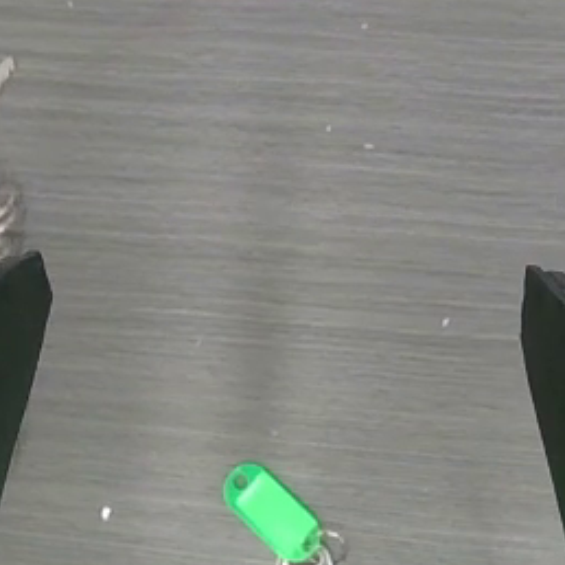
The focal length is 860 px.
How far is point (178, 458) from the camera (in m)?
0.38
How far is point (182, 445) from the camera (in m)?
0.38
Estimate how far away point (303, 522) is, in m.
0.37
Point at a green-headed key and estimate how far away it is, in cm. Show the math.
Position in the image: (270, 509)
Endpoints: (231, 471), (313, 553)
Apparent span = √((313 - 231)² + (553 - 471)²) = 116 px
Actual span ≈ 4.9 cm
Distance = focal length × actual span / apparent span = 860 × 4.9 / 116 = 36.3 cm
